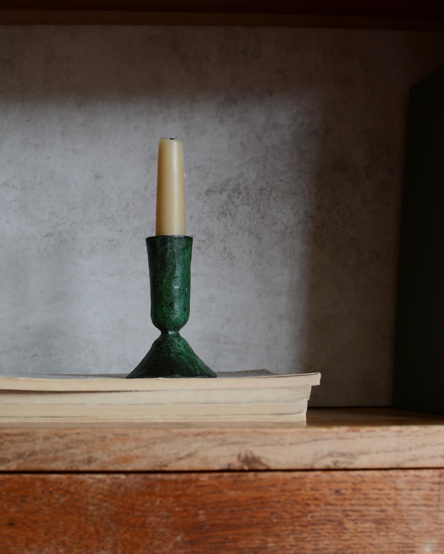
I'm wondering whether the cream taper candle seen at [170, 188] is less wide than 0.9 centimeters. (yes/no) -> no
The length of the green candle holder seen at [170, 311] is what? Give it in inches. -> 4.3 inches
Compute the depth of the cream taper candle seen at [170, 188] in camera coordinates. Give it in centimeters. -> 61.6 centimeters
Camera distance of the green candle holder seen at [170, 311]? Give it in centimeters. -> 61.4 centimeters
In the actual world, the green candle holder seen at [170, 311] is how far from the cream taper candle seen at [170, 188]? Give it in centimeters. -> 9.6 centimeters
